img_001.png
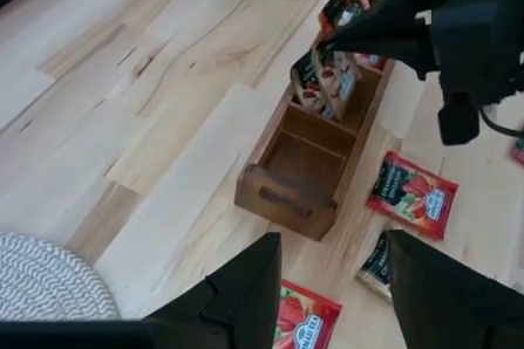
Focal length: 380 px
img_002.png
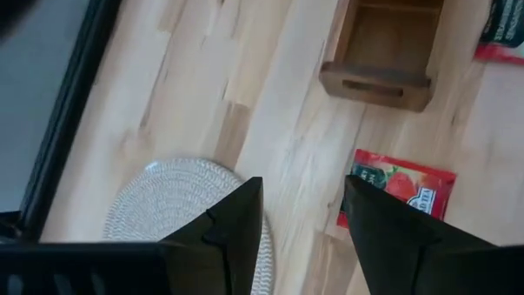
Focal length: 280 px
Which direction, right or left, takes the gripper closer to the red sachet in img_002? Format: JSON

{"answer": "right"}

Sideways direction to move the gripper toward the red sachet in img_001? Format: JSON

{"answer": "right"}

